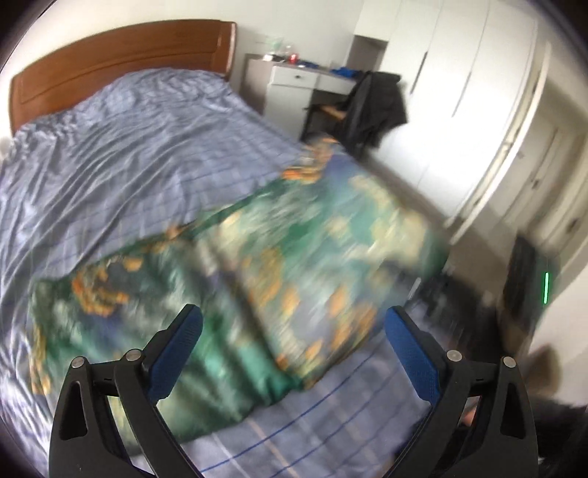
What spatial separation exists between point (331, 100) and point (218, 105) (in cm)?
140.7

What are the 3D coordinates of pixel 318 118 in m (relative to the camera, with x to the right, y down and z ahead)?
(0.277, -1.317, 2.121)

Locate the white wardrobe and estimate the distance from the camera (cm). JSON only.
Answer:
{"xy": [459, 92], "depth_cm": 122.0}

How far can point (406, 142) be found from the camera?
5.991 ft

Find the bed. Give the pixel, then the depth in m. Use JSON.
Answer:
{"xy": [129, 147], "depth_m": 0.572}

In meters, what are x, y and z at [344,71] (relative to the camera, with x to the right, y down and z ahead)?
(0.536, -1.768, 1.805)

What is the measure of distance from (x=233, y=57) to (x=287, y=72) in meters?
0.455

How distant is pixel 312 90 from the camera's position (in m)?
1.514

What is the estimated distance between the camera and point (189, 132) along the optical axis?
2.278 feet

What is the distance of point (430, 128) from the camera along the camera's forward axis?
5.232 ft

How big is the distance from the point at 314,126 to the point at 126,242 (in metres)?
2.287

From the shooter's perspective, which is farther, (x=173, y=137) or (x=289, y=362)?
(x=173, y=137)

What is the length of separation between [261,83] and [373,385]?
181.1 cm

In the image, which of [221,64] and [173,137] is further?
[221,64]

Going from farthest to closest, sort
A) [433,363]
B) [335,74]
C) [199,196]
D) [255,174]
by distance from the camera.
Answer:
[335,74]
[255,174]
[199,196]
[433,363]

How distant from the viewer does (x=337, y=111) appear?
5.913ft

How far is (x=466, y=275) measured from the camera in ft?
4.524

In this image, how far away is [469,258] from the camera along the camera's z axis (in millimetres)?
1522

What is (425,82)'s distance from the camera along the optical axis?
1.418 m
